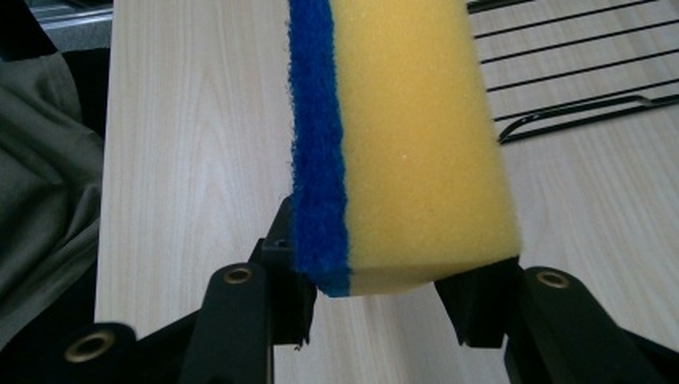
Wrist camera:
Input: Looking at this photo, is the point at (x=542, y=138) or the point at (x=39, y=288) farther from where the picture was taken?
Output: the point at (x=39, y=288)
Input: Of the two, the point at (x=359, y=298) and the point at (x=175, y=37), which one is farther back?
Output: the point at (x=175, y=37)
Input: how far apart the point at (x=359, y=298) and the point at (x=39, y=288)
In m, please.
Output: around 0.272 m
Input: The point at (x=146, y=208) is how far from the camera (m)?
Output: around 0.211 m
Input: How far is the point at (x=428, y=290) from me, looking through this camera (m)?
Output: around 0.186 m
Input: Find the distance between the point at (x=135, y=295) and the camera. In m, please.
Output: around 0.194 m
